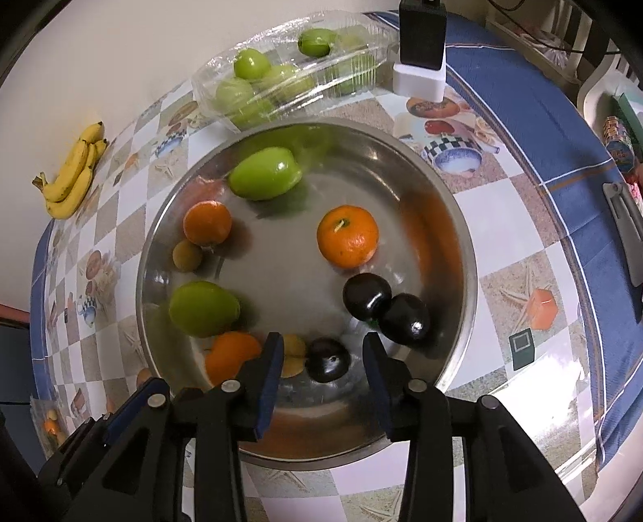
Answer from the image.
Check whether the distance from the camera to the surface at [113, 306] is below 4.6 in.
no
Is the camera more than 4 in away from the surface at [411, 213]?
yes
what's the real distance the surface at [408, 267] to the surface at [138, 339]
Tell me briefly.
I'd say 9.9 in.
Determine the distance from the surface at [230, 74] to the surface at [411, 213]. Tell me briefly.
The distance is about 9.9 in.
